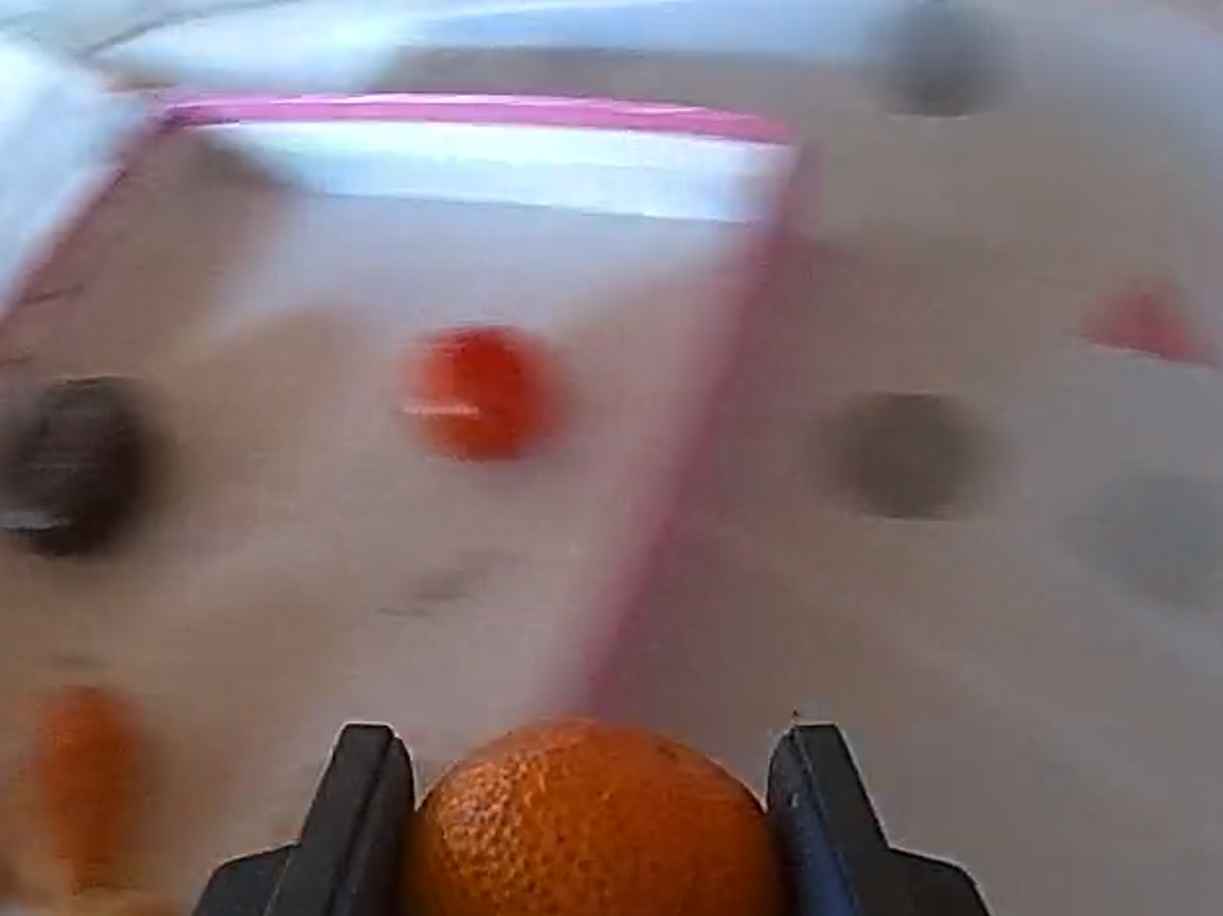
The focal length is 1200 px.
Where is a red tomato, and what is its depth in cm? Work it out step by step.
Pixel: (477, 391)
Endpoints: (409, 393), (557, 393)
Size in pixels = 557 - 409 = 148 px
Actual size ≈ 3.0 cm
Depth = focal length × actual size / size in pixels = 1200 × 3.0 / 148 = 24.3 cm
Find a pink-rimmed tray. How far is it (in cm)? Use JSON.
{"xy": [315, 576], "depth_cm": 24.5}
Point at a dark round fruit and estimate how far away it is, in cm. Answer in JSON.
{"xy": [67, 471], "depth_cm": 25.2}
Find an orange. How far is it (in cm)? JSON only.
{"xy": [595, 883], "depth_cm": 9.7}
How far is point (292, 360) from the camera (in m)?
0.29
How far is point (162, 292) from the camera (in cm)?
31.6
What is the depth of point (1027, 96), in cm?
27.7
